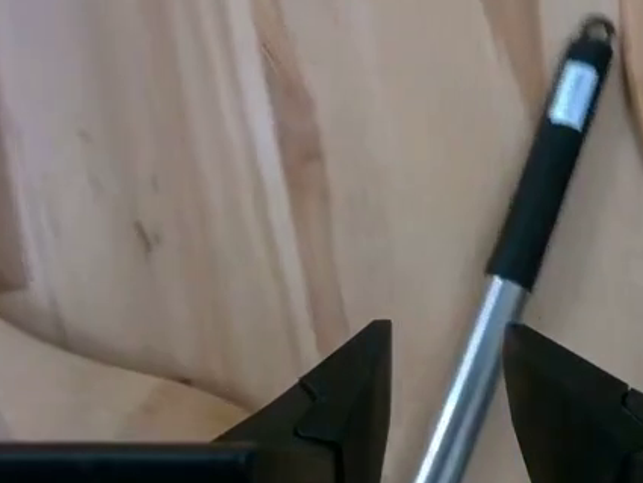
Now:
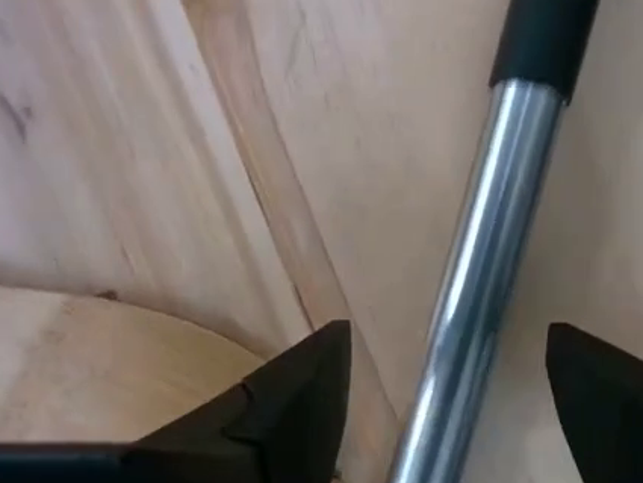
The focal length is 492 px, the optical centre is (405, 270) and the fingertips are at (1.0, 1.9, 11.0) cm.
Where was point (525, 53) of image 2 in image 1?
[506, 260]
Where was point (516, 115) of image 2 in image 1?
[499, 298]
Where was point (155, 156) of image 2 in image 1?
[243, 281]
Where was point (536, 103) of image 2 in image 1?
[511, 292]
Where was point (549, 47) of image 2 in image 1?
[521, 259]
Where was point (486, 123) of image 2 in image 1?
[478, 305]
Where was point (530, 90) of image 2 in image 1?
[507, 283]
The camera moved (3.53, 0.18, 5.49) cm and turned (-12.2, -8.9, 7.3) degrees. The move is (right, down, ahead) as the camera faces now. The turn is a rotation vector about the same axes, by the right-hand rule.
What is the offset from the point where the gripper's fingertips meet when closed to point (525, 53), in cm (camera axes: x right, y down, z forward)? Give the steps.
Same point in image 1: (506, 260)
Lens distortion: small
With the camera's turn undone = (506, 260) rotated by (12.2, 8.9, -7.3) degrees = (584, 131)
Parallax in y = 131 - 53 = 78 px
Pixels from centre = 131 - 270 = -139 px
Depth = (focal length * move down - pixels from centre * move ahead) / parallax = (492 * 0.18 - (-139) * 5.49) / 78 = (88.56 - (-763.11)) / 78 = 851.67 / 78 = 10.9 cm
Right of the camera = (x - centre x) * depth / focal length = (525 - 405) * 10.9 / 492 = 2.7 cm
Down from the camera = (y - centre y) * depth / focal length = (53 - 270) * 10.9 / 492 = -4.8 cm
From the fingertips = (right, down, depth) - fingertips = (2.7, -4.8, 10.9) - (1.0, 1.9, 11.0) = (1.7, -6.7, -0.1) cm
Between the fingers? no
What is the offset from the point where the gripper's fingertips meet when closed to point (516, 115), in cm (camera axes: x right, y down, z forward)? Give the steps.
Same point in image 1: (499, 298)
Lens distortion: small
With the camera's turn undone = (499, 298) rotated by (12.2, 8.9, -7.3) degrees = (579, 173)
Parallax in x = 579 - 516 = 63 px
Pixels from centre = 579 - 405 = 174 px
Depth = (focal length * move right - pixels from centre * move ahead) / parallax = (492 * 3.53 - 174 * 5.49) / 63 = (1736.76 - 955.26) / 63 = 781.5 / 63 = 12.4 cm
Right of the camera = (x - centre x) * depth / focal length = (516 - 405) * 12.4 / 492 = 2.8 cm
Down from the camera = (y - centre y) * depth / focal length = (115 - 270) * 12.4 / 492 = -3.9 cm
From the fingertips = (right, down, depth) - fingertips = (2.8, -3.9, 12.4) - (1.0, 1.9, 11.0) = (1.8, -5.8, 1.4) cm
Between the fingers? no
